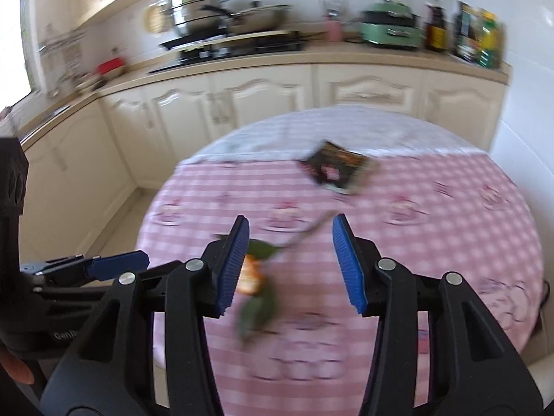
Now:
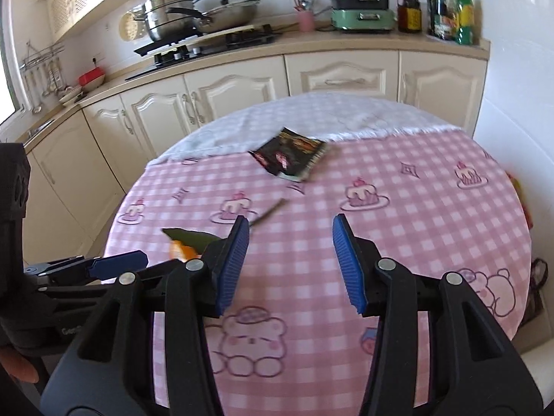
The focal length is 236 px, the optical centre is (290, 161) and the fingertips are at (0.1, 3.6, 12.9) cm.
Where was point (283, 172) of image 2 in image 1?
[330, 183]
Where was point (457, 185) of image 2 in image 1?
[483, 206]
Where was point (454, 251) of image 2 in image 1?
[481, 264]
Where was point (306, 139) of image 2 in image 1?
[349, 152]
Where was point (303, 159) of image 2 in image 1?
[349, 173]
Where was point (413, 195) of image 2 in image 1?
[447, 212]
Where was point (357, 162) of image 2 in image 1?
[398, 179]
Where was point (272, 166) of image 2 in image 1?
[320, 177]
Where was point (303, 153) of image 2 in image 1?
[347, 167]
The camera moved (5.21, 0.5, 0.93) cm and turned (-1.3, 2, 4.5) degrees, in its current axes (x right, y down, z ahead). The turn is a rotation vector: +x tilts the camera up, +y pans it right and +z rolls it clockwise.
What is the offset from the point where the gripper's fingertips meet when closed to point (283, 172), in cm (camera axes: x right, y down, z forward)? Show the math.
Same point in image 1: (330, 183)
Lens distortion: small
Corrected for the turn = (330, 183) rotated by (1.3, -2, -4.5) degrees = (323, 175)
Disparity in x = 323 − 283 = 40 px
Pixels from centre = 323 − 290 = 33 px
Depth = (focal length × move right − pixels from centre × move ahead) / disparity = (236 × 5.21 − 33 × 0.93) / 40 = (1229.56 − 30.69) / 40 = 1198.87 / 40 = 30.0 cm
Right of the camera = (x − centre x) × depth / focal length = (283 − 290) × 30.0 / 236 = -0.9 cm
Down from the camera = (y − centre y) × depth / focal length = (172 − 161) × 30.0 / 236 = 1.4 cm
Offset = (right, down, depth) − fingertips = (-0.9, 1.4, 30.0) − (0.1, 3.6, 12.9) = (-1.0, -2.2, 17.1) cm
Between the fingers? no
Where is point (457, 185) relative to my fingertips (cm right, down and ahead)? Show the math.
Same point in image 1: (483, 206)
Lens distortion: too large to triangulate
Depth ≈ 23.6 cm
Right of the camera ≈ 20.5 cm
Down from the camera ≈ 3.0 cm
Offset = (right, down, depth) − fingertips = (20.5, 3.0, 23.6) − (0.1, 3.6, 12.9) = (20.4, -0.6, 10.7) cm
Between the fingers? no
